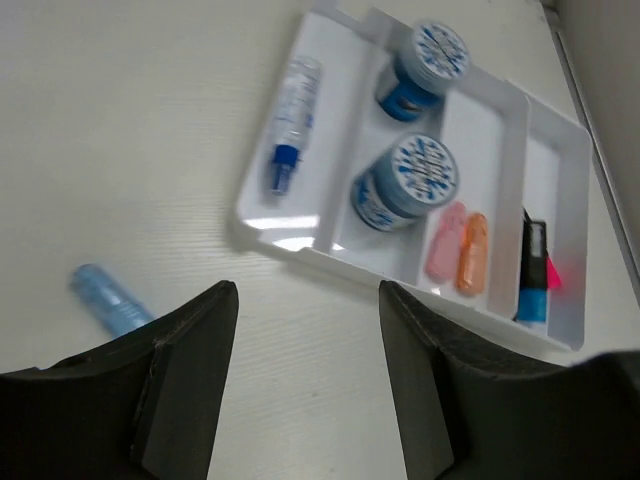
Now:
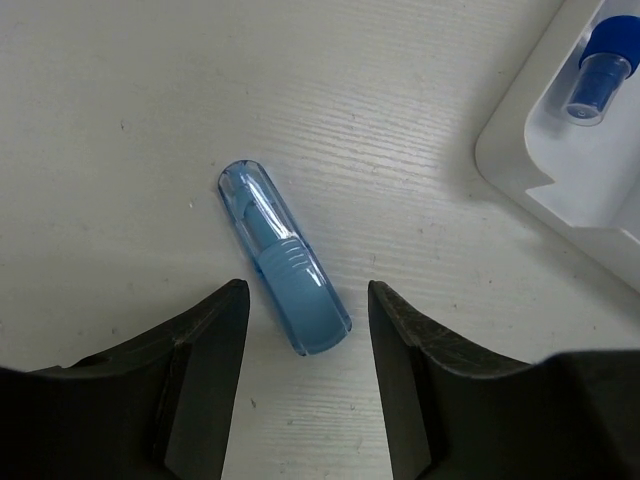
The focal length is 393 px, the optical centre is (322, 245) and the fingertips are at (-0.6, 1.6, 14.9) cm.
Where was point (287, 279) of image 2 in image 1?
[127, 326]
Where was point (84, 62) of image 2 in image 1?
out of view
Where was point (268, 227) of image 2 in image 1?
[106, 300]
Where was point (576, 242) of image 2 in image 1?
[304, 260]
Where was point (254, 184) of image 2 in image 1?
[95, 277]
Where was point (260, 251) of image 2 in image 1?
[107, 313]
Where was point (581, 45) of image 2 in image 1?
[271, 155]
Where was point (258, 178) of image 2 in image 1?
[98, 273]
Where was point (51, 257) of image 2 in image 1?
out of view
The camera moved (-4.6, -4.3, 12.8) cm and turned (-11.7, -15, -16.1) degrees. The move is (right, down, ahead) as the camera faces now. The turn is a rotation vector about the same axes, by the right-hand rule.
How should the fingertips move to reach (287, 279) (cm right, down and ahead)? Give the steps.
Same point in image 1: (127, 326)
Lens distortion: small
With the camera's turn undone = (127, 326) rotated by (11.7, 15, 16.1) degrees = (241, 204)
Disparity in y = 204 − 279 = -75 px
Pixels from centre = 204 − 245 = -41 px
Depth = (focal length × move down − pixels from centre × move ahead) ÷ disparity = (393 × (-4.3) − (-41) × 12.8) ÷ (-75) = (-1689.9 − (-524.8)) ÷ (-75) = -1165.1 ÷ (-75) = 15.5 cm
Right of the camera = (x − centre x) × depth ÷ focal length = (287 − 322) × 15.5 ÷ 393 = -1.4 cm
Down from the camera = (y − centre y) × depth ÷ focal length = (279 − 245) × 15.5 ÷ 393 = 1.3 cm
Offset = (right, down, depth) − fingertips = (-1.4, 1.3, 15.5) − (-0.6, 1.6, 14.9) = (-0.8, -0.3, 0.6) cm
Between the fingers? maybe
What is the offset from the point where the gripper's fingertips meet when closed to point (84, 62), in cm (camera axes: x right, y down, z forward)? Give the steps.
Same point in image 1: out of view, so can't triangulate
Estimated depth ≈ 15.5 cm
Right of the camera = (x − centre x) × depth ÷ focal length = (84 − 322) × 15.5 ÷ 393 = -9.4 cm
Down from the camera = (y − centre y) × depth ÷ focal length = (62 − 245) × 15.5 ÷ 393 = -7.2 cm
Offset = (right, down, depth) − fingertips = (-9.4, -7.2, 15.5) − (-0.6, 1.6, 14.9) = (-8.8, -8.8, 0.6) cm
Between the fingers? no
